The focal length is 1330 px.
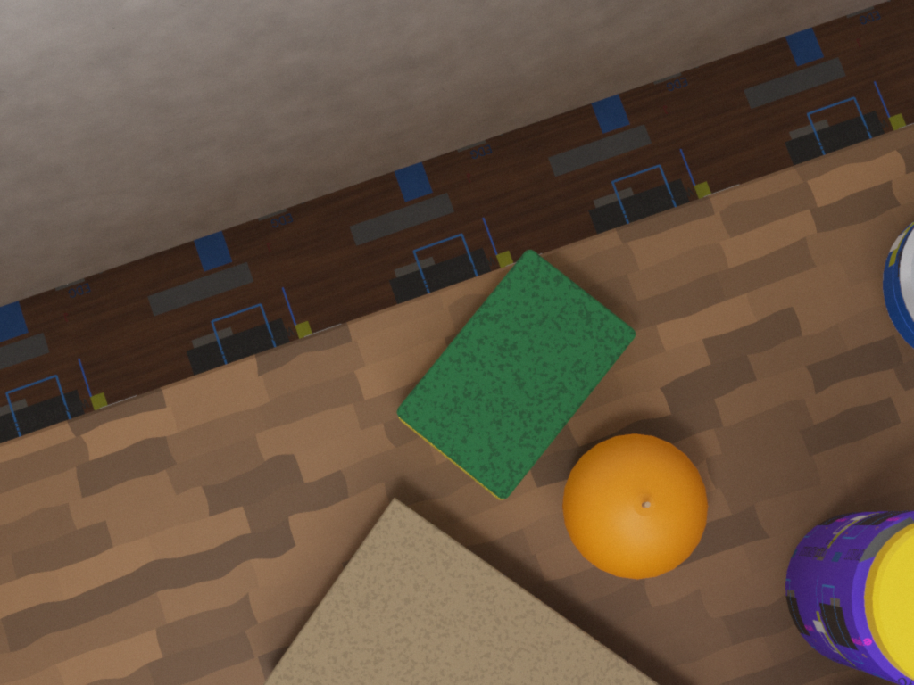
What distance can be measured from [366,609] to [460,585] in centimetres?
4.5

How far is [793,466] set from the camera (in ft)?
2.208

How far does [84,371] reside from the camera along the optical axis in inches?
63.40

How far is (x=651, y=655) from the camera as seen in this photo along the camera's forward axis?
2.165 feet

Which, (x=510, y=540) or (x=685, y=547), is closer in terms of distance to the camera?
(x=685, y=547)

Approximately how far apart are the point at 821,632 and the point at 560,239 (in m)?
1.060

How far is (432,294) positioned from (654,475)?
0.153 metres

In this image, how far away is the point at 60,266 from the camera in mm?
1543

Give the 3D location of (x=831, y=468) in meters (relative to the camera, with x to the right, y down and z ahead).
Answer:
(0.189, 0.064, 0.673)

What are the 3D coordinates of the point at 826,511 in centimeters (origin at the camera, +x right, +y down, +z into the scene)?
(18.6, 8.5, 67.0)

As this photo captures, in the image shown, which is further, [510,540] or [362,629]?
[510,540]

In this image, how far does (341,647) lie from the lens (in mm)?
624

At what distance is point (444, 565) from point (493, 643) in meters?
0.043

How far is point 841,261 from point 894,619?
22.0 cm

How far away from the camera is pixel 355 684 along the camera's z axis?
2.040 feet

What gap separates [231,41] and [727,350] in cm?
58.3

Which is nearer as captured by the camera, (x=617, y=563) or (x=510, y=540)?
(x=617, y=563)

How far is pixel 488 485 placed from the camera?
2.111 feet

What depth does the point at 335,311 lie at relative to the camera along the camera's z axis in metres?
1.622

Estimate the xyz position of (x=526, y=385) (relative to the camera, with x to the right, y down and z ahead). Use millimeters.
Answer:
(34, 21, 650)

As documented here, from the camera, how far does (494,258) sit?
163.3 centimetres
